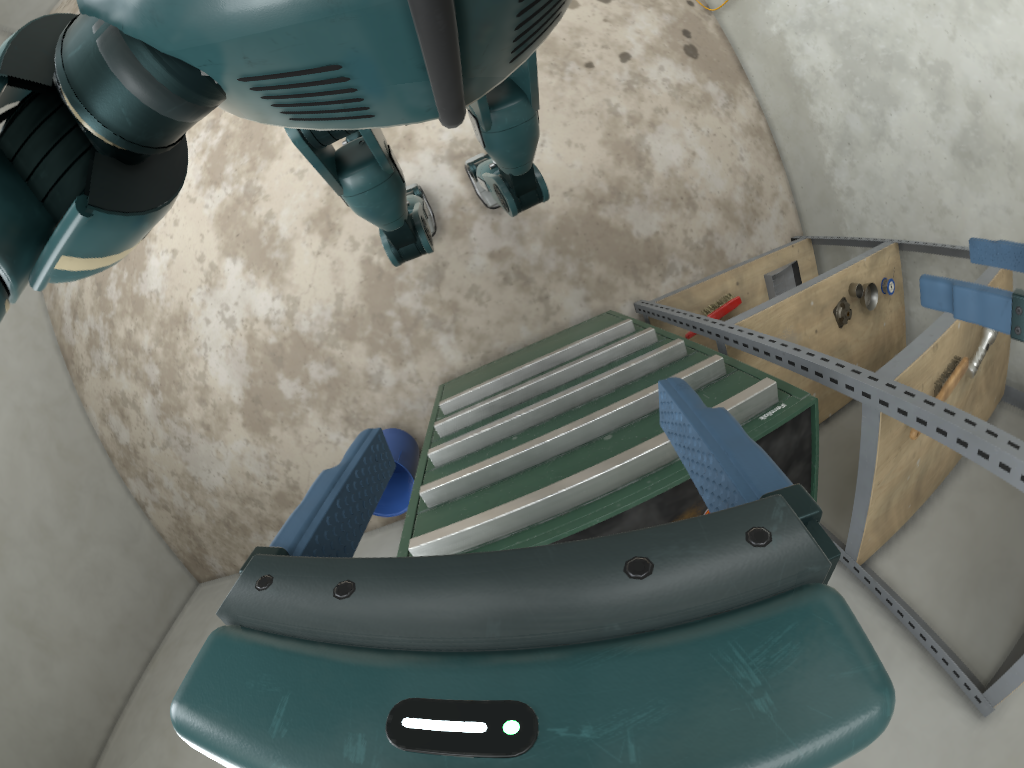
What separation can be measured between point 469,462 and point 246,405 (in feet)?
3.82

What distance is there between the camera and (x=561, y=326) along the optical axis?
1.37 metres

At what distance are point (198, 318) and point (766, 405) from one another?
1819 mm

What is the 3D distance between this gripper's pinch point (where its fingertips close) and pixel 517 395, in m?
0.77

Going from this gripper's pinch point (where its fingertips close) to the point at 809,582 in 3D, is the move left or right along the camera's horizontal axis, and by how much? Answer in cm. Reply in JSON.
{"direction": "right", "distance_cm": 4.2}

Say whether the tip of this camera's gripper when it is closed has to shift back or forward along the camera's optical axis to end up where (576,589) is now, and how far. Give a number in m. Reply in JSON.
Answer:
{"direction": "back", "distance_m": 0.099}

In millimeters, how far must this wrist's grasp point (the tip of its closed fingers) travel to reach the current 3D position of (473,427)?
764

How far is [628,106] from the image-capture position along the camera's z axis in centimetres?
114.4

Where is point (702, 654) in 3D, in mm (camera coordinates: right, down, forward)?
(24, 33, 36)

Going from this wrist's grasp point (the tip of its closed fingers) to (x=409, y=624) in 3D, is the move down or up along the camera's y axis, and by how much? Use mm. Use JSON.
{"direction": "down", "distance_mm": 20}

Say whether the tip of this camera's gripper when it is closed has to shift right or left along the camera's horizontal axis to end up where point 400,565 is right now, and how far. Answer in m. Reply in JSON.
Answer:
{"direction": "left", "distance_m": 0.023}

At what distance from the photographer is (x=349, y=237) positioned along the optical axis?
3.961 ft

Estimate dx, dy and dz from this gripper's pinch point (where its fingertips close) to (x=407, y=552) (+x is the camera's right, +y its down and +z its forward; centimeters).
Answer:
(-16.5, 24.4, 40.1)

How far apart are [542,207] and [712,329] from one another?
71.2 centimetres

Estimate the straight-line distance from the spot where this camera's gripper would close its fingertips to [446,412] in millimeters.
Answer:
938

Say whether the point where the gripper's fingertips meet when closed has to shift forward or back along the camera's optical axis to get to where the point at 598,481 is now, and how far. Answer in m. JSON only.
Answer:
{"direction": "forward", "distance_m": 0.344}

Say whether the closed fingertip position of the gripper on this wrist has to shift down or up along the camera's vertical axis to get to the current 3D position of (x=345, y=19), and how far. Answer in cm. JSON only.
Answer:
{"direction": "up", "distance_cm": 14.7}

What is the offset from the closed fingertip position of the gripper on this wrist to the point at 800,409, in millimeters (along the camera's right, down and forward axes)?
(408, 19, 300)

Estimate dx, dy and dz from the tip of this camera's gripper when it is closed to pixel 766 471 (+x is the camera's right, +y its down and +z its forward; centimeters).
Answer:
(5.9, 0.4, -7.2)

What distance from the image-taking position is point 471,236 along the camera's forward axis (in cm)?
125.2
